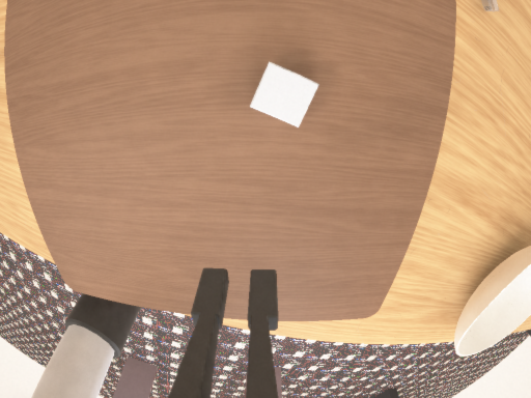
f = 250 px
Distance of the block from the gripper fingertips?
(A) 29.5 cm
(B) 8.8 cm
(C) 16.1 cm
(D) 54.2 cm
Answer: (B) 8.8 cm
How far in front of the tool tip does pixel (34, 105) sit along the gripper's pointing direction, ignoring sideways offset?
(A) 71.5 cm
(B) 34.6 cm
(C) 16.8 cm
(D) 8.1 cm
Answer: (D) 8.1 cm
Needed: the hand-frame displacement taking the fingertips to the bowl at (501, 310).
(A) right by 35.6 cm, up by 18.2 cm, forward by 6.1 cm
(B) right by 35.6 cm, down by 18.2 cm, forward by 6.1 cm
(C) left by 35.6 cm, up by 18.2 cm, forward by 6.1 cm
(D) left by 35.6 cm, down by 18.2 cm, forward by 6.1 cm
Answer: (B) right by 35.6 cm, down by 18.2 cm, forward by 6.1 cm
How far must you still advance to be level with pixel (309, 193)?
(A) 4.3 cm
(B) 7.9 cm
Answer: (B) 7.9 cm
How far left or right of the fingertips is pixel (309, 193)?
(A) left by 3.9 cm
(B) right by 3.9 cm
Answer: (B) right by 3.9 cm
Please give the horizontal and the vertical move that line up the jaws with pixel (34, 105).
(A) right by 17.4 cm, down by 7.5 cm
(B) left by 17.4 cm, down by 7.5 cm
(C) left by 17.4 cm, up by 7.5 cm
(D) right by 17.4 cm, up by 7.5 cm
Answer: (C) left by 17.4 cm, up by 7.5 cm
